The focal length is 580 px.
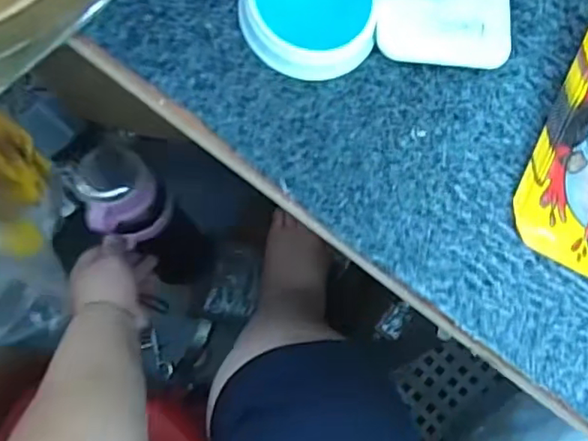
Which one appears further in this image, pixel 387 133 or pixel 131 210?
pixel 131 210

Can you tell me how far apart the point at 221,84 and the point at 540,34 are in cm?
16.2

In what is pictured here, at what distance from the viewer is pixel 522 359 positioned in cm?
25.4

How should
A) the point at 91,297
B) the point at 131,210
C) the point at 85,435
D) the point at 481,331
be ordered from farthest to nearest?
the point at 131,210 > the point at 91,297 > the point at 85,435 > the point at 481,331

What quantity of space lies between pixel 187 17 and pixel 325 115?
0.074m

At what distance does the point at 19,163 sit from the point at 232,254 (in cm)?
29.8

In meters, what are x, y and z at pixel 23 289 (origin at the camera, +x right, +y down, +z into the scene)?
(-0.270, 0.072, 0.631)

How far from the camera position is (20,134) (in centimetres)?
60.5

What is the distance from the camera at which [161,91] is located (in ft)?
0.886

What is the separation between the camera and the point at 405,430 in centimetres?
41.2

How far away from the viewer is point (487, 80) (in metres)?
0.282

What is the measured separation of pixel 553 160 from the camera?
0.872 feet

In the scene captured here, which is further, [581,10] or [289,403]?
[289,403]

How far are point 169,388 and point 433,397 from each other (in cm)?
39.0

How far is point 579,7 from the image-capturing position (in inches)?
11.59

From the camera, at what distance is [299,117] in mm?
271

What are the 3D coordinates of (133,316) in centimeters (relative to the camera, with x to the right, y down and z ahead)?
(-14.7, 9.1, 56.8)

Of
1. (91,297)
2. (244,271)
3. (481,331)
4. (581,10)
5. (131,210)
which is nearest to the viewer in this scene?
(481,331)

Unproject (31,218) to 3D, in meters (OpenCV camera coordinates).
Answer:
(-0.265, 0.000, 0.641)

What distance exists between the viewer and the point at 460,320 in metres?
0.253

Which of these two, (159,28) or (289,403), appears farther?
(289,403)

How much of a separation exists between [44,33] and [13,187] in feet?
1.358

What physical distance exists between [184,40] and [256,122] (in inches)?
1.88
